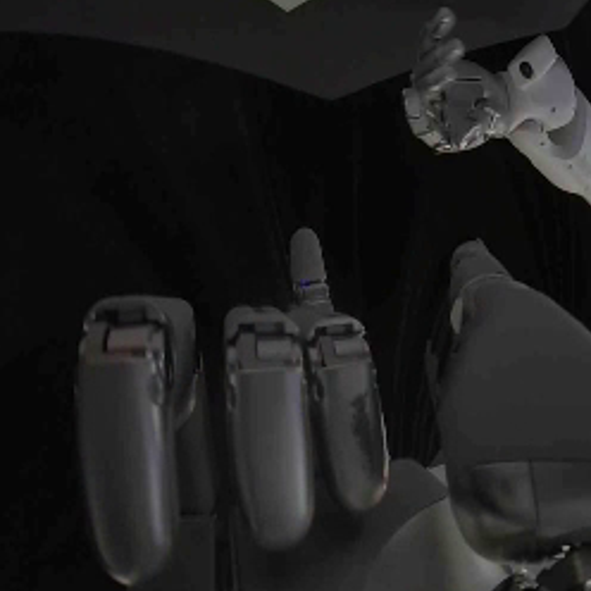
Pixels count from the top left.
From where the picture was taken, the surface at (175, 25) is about 12.0 in away.
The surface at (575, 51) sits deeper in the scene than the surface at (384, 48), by 14.9 in.
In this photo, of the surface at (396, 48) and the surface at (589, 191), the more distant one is the surface at (396, 48).
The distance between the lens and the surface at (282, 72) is 20.4 in.
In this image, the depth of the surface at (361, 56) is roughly 20.5 in.
